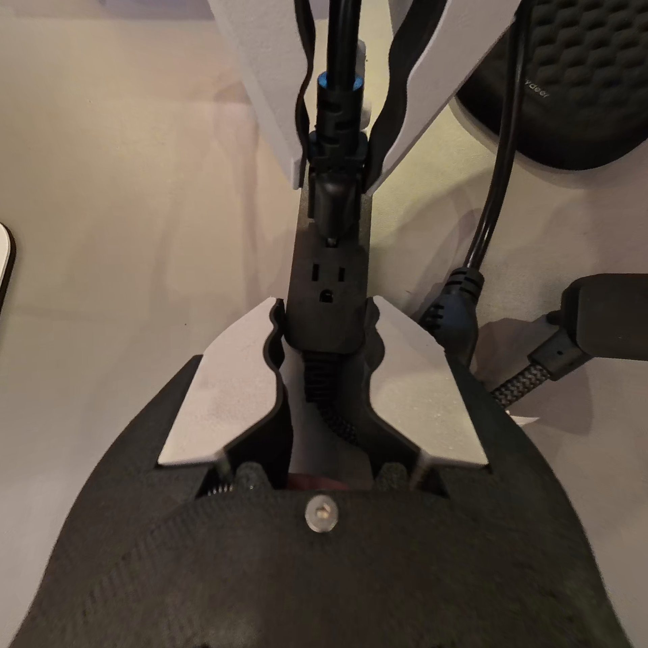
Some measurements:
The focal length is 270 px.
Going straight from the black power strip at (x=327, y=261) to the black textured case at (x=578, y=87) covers 185mm.
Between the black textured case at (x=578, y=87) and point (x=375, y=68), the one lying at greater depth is point (x=375, y=68).
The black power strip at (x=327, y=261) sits 135mm from the camera.
